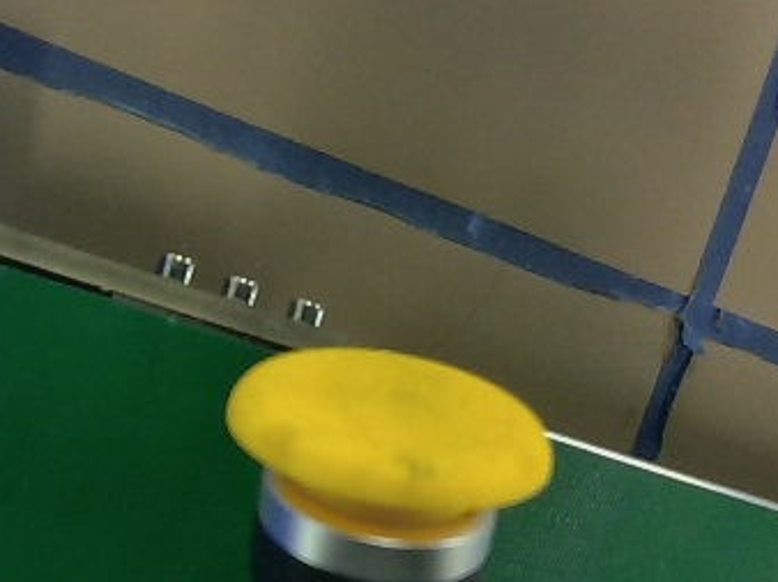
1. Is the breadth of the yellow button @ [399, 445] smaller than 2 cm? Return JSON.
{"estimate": false}
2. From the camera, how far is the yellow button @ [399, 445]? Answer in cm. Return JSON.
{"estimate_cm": 14.0}
